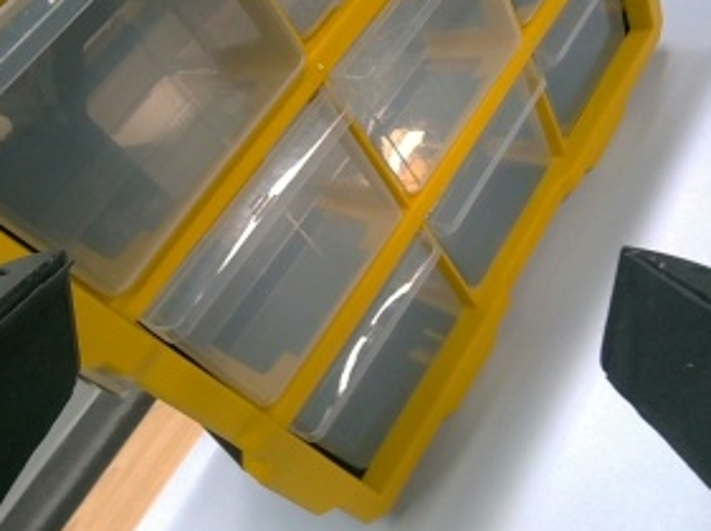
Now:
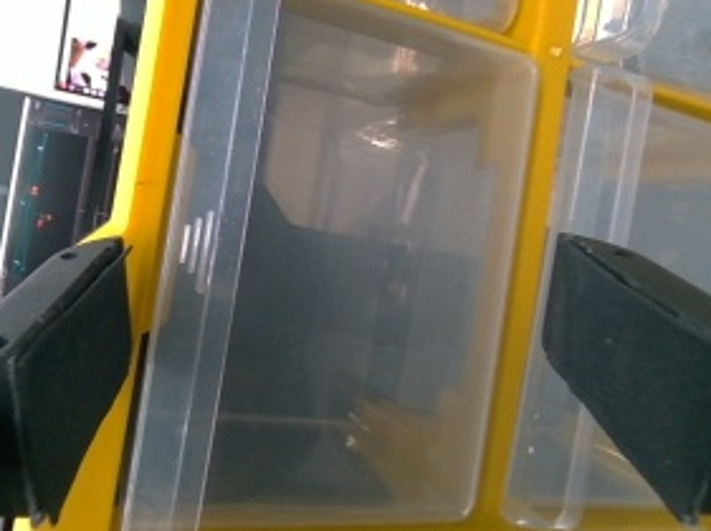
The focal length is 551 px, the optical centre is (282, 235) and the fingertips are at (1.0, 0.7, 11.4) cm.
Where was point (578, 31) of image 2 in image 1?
[337, 62]
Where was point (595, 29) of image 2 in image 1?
[346, 70]
